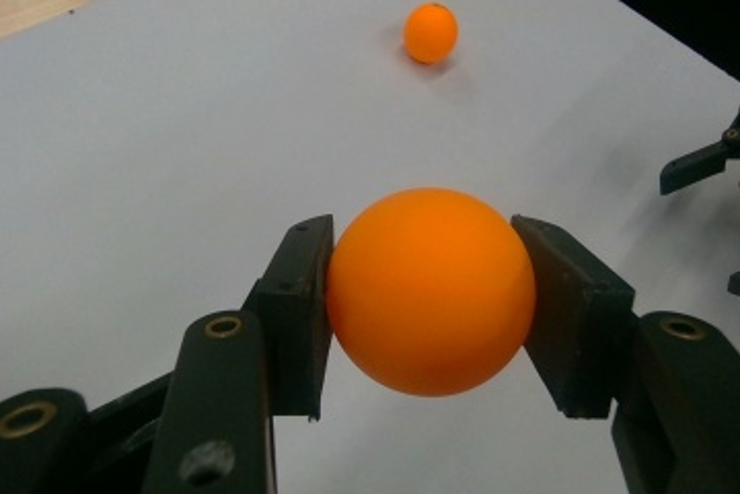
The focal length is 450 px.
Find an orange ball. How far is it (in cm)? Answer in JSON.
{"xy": [432, 25], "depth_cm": 31.4}
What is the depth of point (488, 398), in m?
0.24
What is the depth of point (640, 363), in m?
0.07
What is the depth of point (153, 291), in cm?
23.1
